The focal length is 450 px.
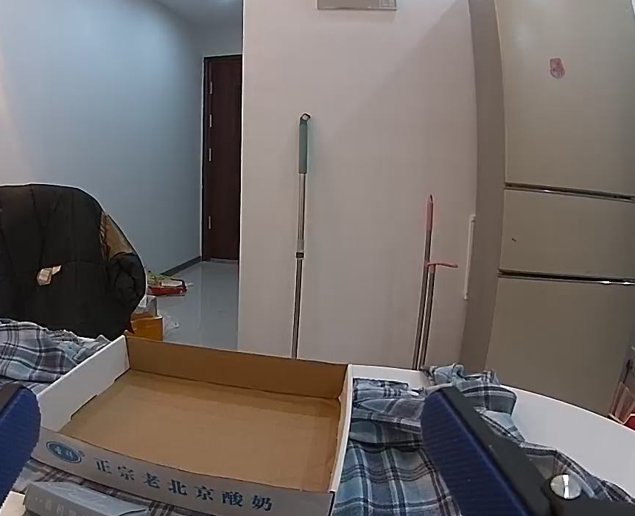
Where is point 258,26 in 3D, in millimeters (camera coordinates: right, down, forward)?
(-209, -969, 1708)

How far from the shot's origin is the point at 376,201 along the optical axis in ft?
5.74

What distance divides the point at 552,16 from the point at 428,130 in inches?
27.39

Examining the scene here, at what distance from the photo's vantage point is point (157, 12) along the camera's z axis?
3.32 m

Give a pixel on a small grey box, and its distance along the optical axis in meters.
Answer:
(85, 509), 0.201 meters

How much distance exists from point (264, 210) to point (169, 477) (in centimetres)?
160.9

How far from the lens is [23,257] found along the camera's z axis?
1390mm

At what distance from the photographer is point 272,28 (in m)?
1.70

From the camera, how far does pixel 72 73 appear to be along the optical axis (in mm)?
2340

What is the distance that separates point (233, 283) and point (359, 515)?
3.65m

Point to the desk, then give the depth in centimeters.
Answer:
(591, 427), 38.6 centimeters

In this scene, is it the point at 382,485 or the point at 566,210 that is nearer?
the point at 382,485

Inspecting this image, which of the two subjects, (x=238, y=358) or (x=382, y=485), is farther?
(x=238, y=358)

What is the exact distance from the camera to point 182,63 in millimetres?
3925

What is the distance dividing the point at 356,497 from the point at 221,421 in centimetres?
14.6

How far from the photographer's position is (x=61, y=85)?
88.70 inches

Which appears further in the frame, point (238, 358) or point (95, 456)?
point (238, 358)

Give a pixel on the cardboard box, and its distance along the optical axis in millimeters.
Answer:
(222, 417), 384 millimeters

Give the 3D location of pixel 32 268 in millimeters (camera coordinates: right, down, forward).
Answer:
(-1029, 39, 1416)

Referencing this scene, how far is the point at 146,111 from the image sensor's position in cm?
336.6
